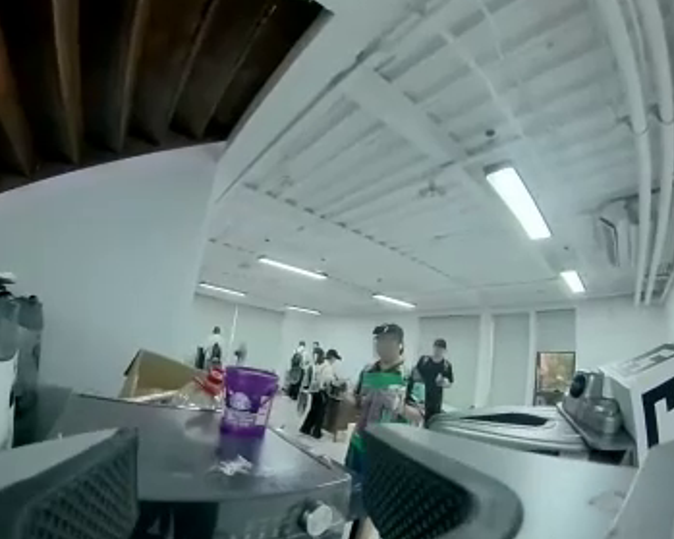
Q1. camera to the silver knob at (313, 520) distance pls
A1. 43.4 centimeters, roughly.

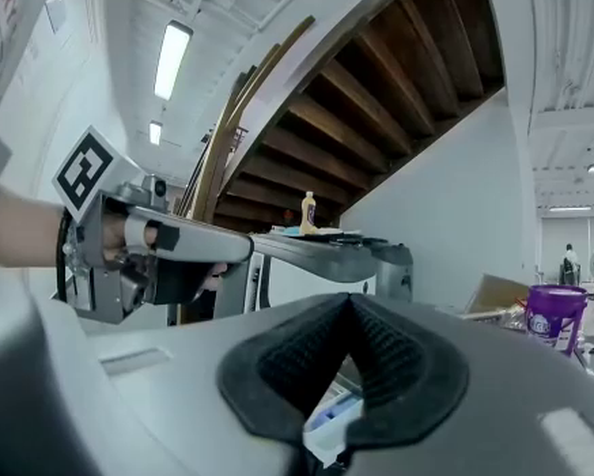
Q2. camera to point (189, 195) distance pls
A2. 231.4 centimeters, roughly.

